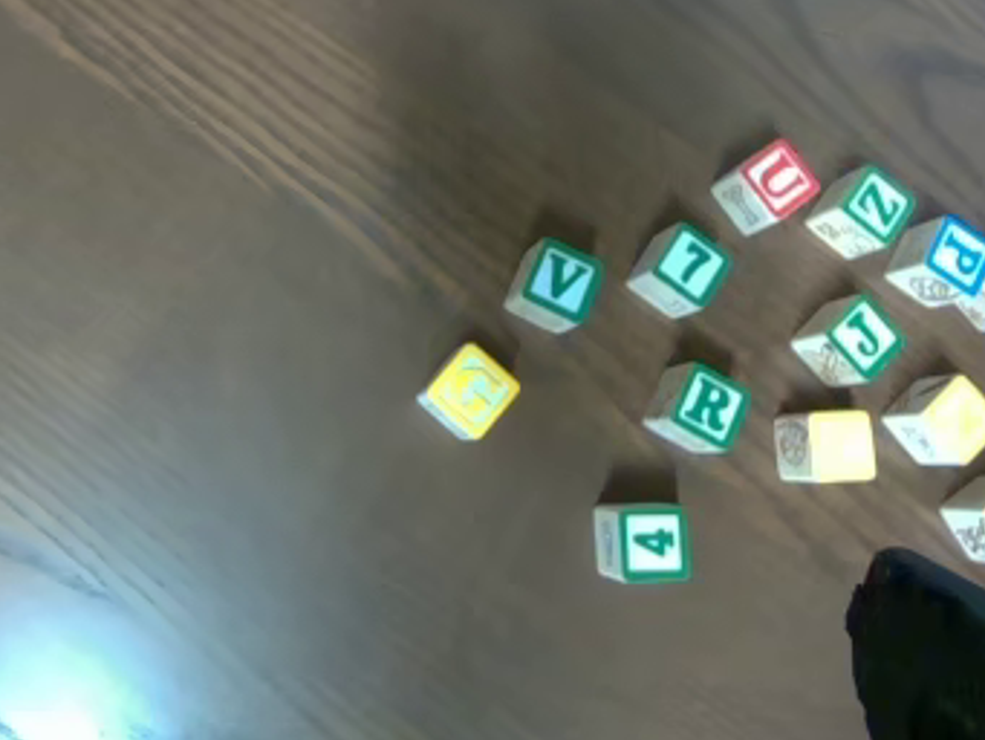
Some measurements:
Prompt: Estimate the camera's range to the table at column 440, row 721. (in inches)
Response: Depth: 15.6 inches.

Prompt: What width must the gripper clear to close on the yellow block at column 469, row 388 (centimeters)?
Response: The yellow block at column 469, row 388: about 3.0 centimeters.

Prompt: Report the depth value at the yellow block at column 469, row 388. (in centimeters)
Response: Depth: 39.5 centimeters.

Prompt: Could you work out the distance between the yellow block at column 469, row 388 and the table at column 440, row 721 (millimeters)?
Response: I get 142 millimeters.

